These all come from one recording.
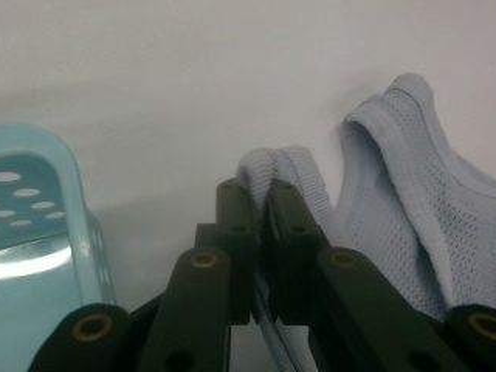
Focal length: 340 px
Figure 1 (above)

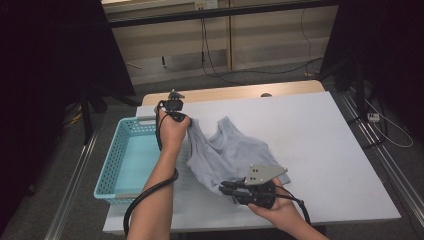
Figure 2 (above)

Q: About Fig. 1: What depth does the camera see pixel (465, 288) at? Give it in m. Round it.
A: Approx. 0.19 meters.
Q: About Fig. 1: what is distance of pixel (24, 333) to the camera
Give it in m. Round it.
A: Approx. 0.15 meters.
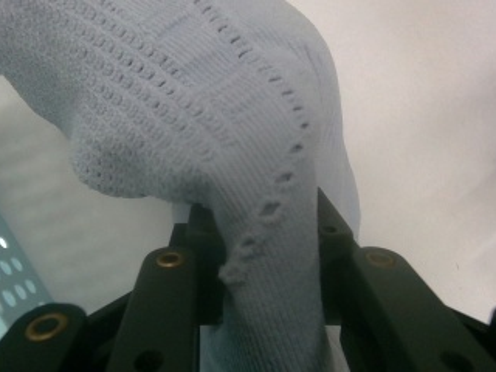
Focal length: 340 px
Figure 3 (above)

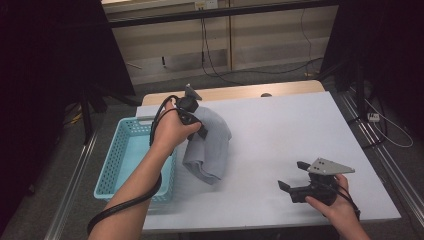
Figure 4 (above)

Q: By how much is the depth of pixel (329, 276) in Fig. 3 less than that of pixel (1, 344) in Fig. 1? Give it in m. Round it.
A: 0.06 meters.
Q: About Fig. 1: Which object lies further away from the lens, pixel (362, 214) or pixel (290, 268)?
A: Pixel (362, 214).
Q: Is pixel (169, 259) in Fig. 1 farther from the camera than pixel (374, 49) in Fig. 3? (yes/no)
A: No.
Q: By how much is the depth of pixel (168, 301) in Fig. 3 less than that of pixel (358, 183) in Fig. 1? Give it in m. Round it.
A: 0.15 meters.
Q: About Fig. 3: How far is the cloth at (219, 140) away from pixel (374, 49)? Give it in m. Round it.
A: Approx. 0.26 meters.
